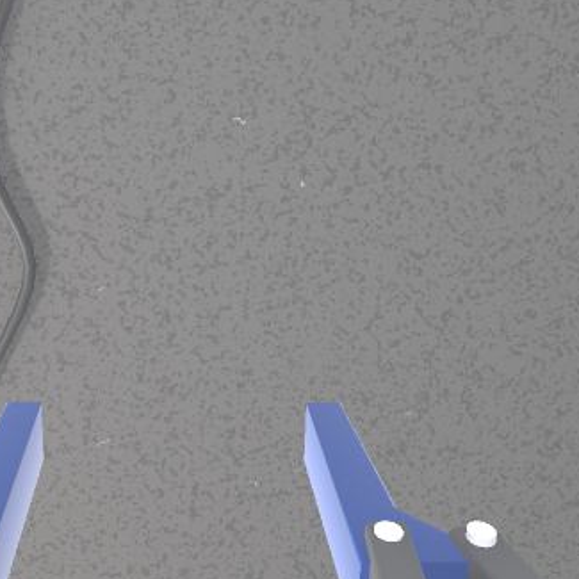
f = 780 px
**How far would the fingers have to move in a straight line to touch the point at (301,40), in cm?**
13.7 cm

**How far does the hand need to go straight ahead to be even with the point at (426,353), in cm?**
9.5 cm

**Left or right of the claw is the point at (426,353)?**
right

